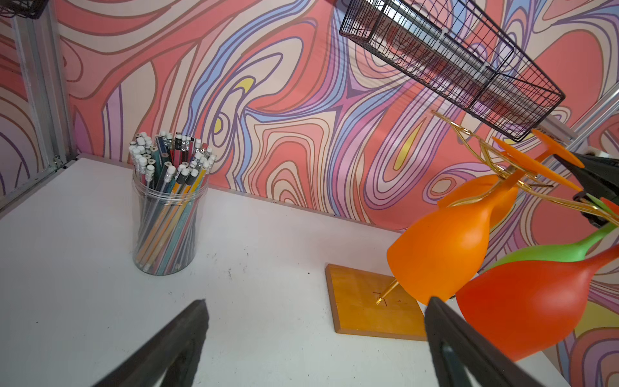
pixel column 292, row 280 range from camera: 41.2 cm.
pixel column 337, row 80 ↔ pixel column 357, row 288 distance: 41.4 cm.
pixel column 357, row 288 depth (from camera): 43.3 cm.
